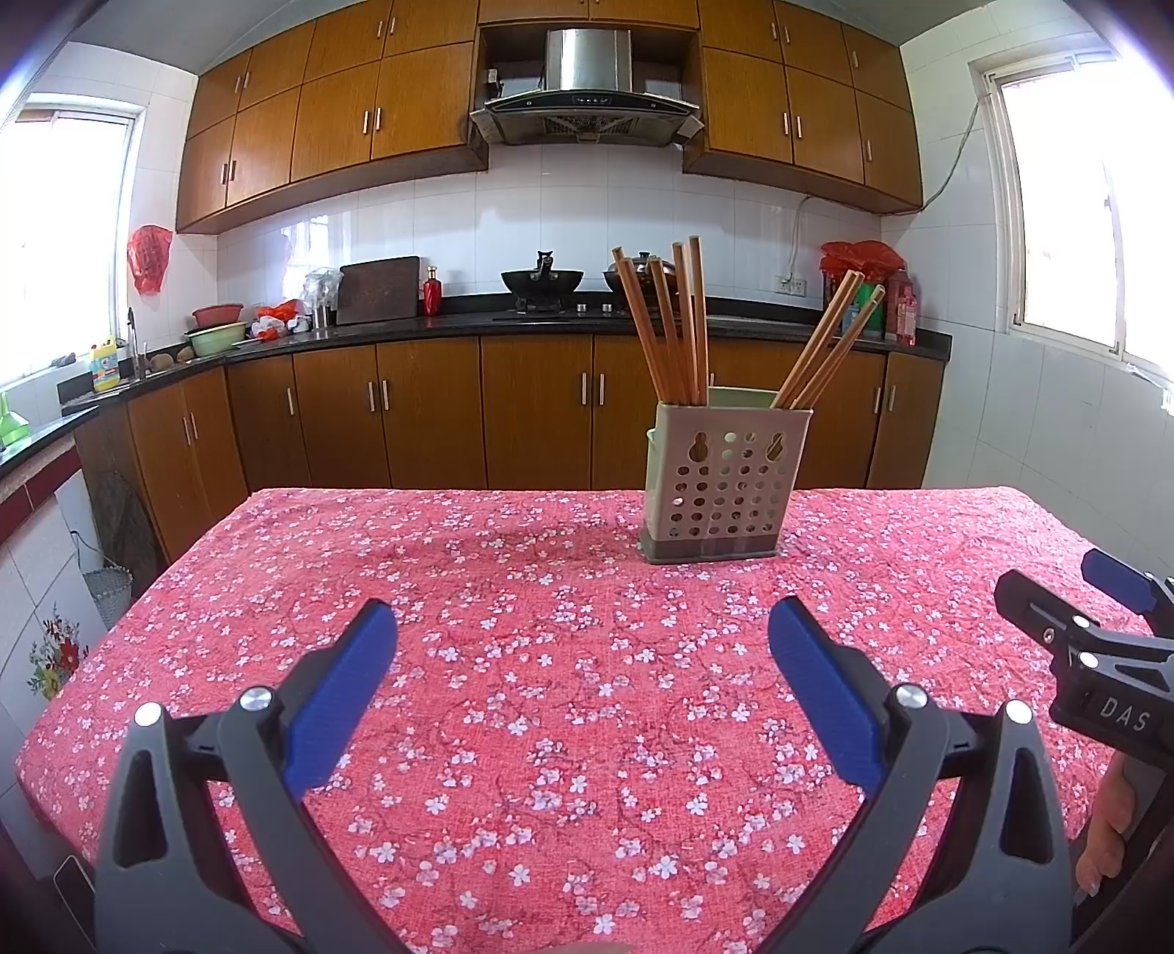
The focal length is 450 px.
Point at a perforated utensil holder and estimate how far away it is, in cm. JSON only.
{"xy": [723, 465], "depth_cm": 35.7}
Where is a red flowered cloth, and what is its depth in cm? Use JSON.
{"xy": [585, 746], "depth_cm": 21.7}
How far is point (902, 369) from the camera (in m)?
1.491
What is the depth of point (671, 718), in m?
0.235
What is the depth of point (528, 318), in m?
1.508
